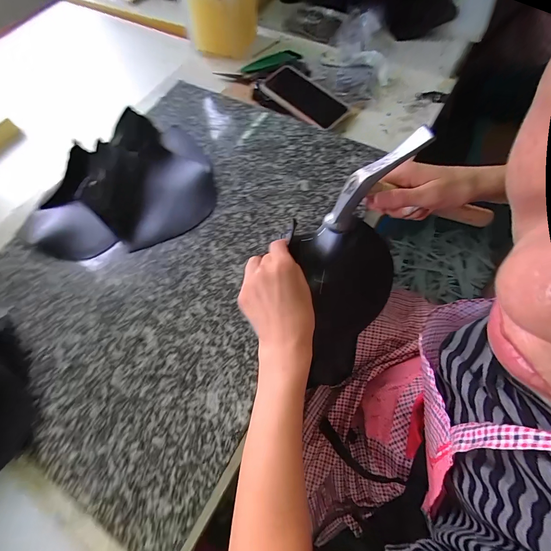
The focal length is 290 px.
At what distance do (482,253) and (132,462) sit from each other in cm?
117.6

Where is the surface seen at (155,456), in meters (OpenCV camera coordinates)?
(-0.129, 0.195, 0.309)

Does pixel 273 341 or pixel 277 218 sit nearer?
pixel 273 341

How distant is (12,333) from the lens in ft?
1.233

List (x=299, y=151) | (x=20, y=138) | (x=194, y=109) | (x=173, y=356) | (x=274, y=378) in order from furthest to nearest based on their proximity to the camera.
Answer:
1. (x=20, y=138)
2. (x=194, y=109)
3. (x=299, y=151)
4. (x=173, y=356)
5. (x=274, y=378)

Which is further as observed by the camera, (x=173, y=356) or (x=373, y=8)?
(x=373, y=8)

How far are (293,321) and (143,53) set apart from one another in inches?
33.29

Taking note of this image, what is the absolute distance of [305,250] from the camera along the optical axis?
40.3cm

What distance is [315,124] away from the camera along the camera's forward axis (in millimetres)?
510

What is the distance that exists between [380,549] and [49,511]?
0.409 meters

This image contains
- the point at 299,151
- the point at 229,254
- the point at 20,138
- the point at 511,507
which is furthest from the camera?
the point at 20,138

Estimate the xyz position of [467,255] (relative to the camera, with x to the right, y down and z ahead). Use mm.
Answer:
(685, -73, 1024)

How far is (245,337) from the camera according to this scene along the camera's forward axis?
357 millimetres

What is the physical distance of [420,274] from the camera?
101.7cm

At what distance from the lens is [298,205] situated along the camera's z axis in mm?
435

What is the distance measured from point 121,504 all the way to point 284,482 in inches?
7.40

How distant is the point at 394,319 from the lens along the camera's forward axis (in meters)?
0.465

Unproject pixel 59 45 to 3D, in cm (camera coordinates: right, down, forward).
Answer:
(-66.4, -70.6, 88.2)

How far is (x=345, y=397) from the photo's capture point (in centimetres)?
43.4

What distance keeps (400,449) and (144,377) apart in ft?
1.111

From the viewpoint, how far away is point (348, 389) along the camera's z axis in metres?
0.438

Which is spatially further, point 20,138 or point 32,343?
point 20,138

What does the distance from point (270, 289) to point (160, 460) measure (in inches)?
8.63
